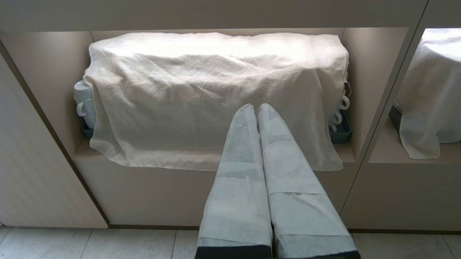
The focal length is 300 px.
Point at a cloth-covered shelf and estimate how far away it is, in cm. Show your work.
Location: (217, 99)
Edges: (94, 101), (341, 102)
Size in pixels = sqrt((341 - 94)**2 + (102 - 101)**2) = 247 px
Actual size ~ 67.8 cm
Depth = focal length * actual size / size in pixels = 300 * 67.8 / 247 = 82.3 cm
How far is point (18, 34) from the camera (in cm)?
64.5
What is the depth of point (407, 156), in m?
0.841
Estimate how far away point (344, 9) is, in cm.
53.7
